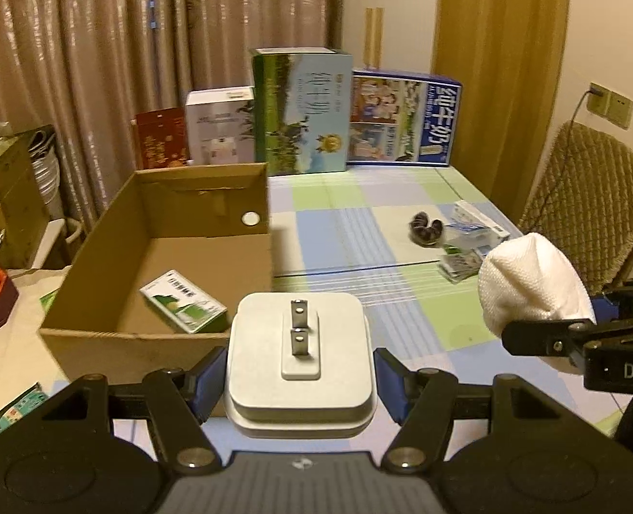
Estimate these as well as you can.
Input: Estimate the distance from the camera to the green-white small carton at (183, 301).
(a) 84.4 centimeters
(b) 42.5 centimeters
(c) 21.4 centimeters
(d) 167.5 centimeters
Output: (b) 42.5 centimeters
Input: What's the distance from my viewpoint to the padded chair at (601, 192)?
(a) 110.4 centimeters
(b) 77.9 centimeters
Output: (b) 77.9 centimeters
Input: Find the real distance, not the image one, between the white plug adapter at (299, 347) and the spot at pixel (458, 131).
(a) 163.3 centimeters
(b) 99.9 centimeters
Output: (b) 99.9 centimeters
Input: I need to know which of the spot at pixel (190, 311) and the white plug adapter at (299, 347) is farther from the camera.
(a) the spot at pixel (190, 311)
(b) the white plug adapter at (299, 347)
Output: (a) the spot at pixel (190, 311)
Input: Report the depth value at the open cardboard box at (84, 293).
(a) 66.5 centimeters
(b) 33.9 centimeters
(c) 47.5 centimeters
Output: (b) 33.9 centimeters
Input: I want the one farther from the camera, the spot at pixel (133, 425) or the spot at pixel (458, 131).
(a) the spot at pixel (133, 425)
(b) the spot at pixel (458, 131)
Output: (b) the spot at pixel (458, 131)
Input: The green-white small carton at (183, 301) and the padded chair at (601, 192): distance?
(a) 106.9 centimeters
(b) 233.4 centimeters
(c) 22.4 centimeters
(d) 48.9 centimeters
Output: (a) 106.9 centimeters
